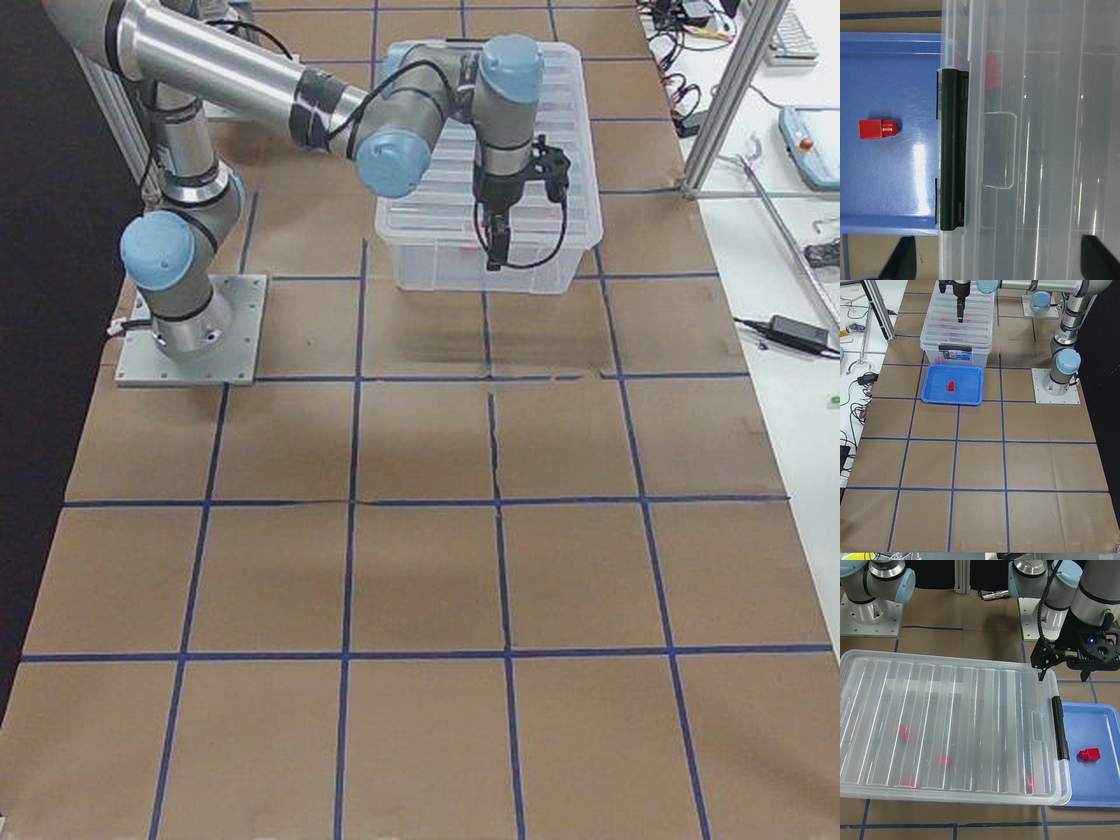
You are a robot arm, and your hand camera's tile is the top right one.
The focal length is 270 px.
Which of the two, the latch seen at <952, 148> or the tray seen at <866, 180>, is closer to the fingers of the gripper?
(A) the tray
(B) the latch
B
